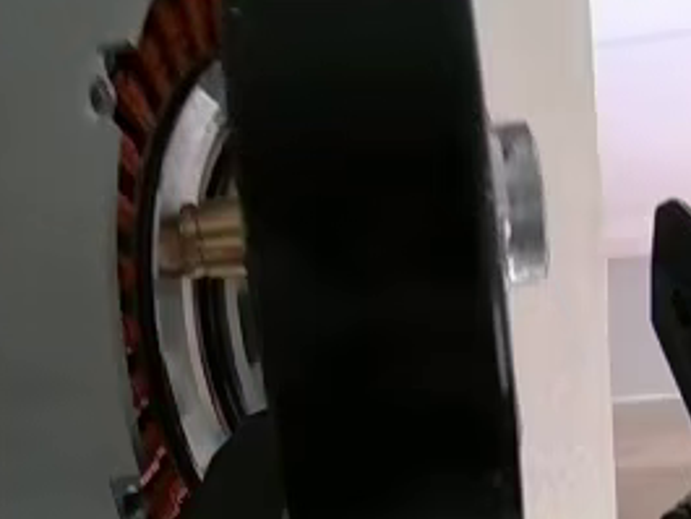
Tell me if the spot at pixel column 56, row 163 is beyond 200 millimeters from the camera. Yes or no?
No.
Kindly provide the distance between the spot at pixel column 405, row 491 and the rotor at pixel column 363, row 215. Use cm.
It comes to 1.9 centimeters.
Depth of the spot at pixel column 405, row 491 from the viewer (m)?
Estimated at 0.067 meters.
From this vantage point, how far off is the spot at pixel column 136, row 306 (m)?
Close to 0.098 meters.
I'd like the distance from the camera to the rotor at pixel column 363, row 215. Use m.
0.062 meters.
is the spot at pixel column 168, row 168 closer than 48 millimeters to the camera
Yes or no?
No.
